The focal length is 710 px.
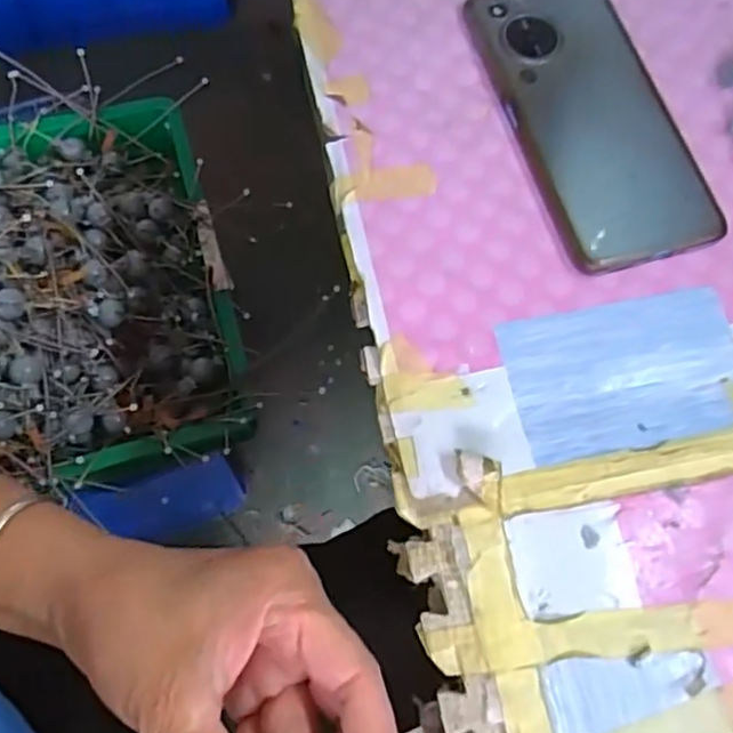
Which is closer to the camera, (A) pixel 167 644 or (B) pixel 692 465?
(A) pixel 167 644

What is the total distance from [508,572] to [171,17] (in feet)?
4.022

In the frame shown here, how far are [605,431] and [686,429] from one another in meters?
0.036

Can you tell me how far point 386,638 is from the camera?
47.5 cm

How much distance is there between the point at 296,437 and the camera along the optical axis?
1.064 metres

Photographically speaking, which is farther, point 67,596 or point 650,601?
point 650,601

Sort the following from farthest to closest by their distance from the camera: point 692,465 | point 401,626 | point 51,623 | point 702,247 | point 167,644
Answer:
point 401,626 > point 702,247 > point 692,465 > point 51,623 > point 167,644

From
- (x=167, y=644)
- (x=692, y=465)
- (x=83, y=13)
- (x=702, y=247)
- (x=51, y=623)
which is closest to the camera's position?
(x=167, y=644)

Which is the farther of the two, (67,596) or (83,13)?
(83,13)

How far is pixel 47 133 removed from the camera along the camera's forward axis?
69.9 centimetres

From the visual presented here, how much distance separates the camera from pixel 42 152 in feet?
2.307

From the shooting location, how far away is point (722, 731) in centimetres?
27.5

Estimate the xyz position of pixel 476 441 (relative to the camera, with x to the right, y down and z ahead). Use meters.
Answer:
(0.047, 0.032, 0.308)

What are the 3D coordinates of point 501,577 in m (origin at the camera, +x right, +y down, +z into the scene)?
(0.054, 0.084, 0.286)

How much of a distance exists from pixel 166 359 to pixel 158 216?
14.5cm

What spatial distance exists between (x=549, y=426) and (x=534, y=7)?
0.727 ft

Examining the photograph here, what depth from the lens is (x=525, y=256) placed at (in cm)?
33.9

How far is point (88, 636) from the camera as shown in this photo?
0.249 metres

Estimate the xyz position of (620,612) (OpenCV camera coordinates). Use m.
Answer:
(0.101, 0.098, 0.287)

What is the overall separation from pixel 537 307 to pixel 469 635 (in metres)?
0.147

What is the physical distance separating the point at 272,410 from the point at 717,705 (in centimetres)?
83.3

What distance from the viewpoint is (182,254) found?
2.205 ft

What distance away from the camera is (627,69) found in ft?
1.219
